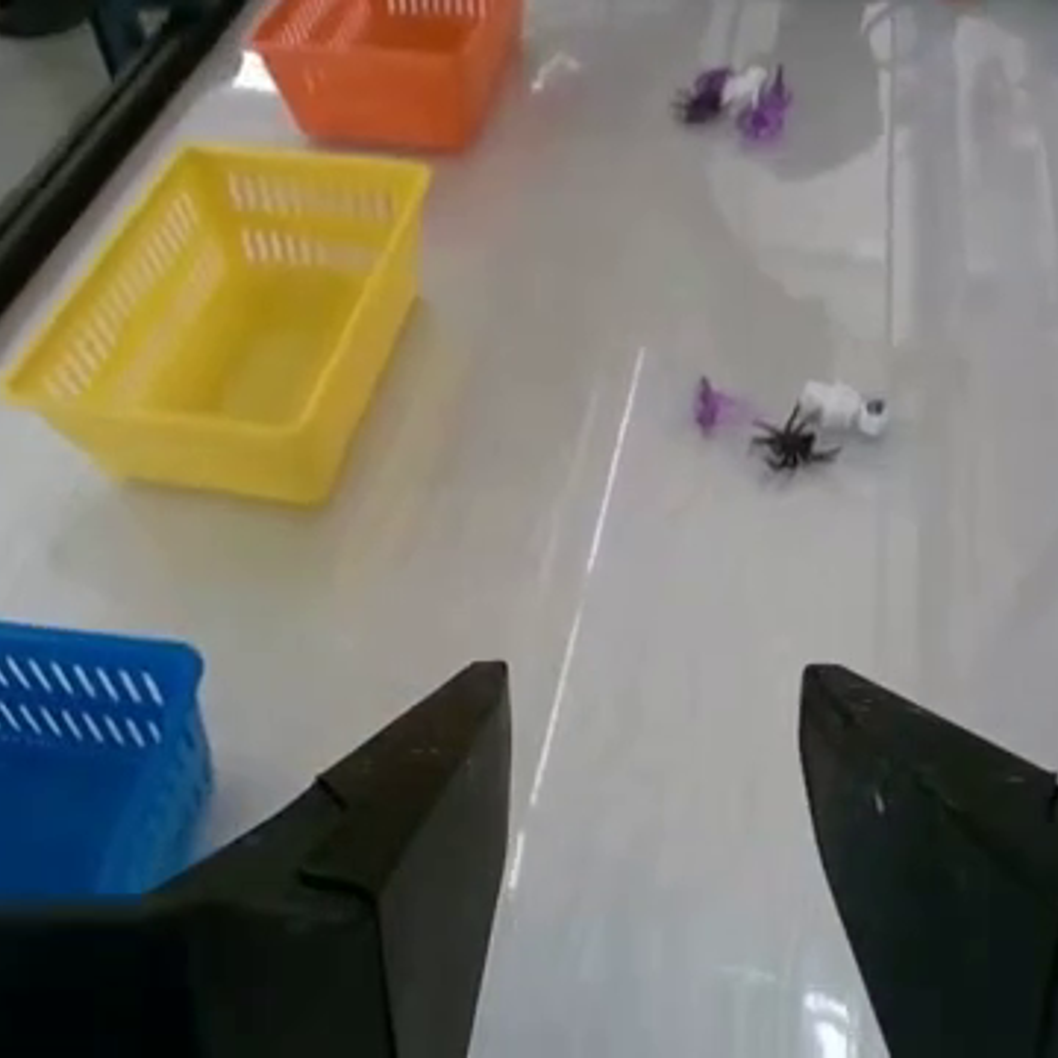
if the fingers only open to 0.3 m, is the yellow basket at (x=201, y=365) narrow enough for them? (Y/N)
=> Y.
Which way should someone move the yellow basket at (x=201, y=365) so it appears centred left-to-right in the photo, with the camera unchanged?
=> right
